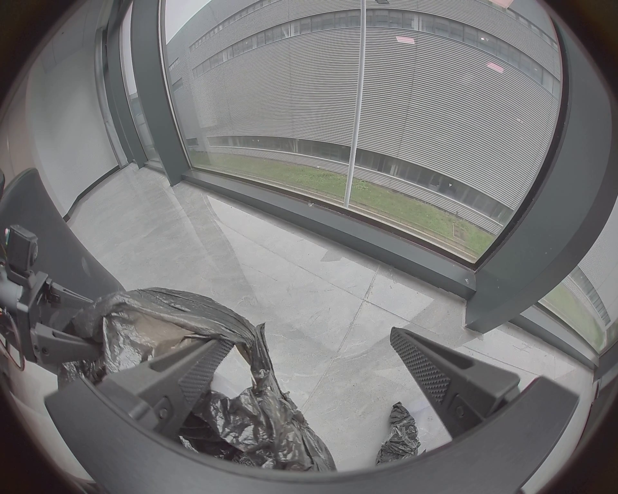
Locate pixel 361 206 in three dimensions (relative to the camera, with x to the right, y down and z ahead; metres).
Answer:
(0.147, -0.114, 0.450)

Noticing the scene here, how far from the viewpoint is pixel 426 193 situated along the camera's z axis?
0.33 meters

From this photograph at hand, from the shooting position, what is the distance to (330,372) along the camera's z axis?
0.838ft

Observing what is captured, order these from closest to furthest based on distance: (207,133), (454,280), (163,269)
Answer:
(454,280) → (163,269) → (207,133)

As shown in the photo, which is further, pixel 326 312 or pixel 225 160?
pixel 225 160

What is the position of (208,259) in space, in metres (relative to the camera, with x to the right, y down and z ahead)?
(-0.285, 0.034, 0.428)

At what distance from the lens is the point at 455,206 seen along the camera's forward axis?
1.002 feet

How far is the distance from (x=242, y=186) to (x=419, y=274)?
2.205 ft

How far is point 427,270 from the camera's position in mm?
347

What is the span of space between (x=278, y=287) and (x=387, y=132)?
42.1 centimetres

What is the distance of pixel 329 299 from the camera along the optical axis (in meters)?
0.35

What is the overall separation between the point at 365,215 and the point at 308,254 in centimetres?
19.3

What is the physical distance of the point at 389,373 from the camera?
0.24 metres

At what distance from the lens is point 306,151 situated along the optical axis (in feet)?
1.41

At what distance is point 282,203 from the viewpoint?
1.719ft

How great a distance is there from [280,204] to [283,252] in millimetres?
173

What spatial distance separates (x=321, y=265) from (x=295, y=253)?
0.08 meters

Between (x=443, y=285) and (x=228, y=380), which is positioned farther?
(x=443, y=285)

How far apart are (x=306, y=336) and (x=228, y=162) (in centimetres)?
72.9

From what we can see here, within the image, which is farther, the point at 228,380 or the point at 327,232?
the point at 327,232

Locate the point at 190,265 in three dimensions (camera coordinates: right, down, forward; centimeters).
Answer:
(-34.1, 5.0, 41.4)

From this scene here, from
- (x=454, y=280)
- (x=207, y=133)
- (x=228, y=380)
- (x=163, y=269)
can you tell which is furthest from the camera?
(x=207, y=133)

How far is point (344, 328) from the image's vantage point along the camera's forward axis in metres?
0.31
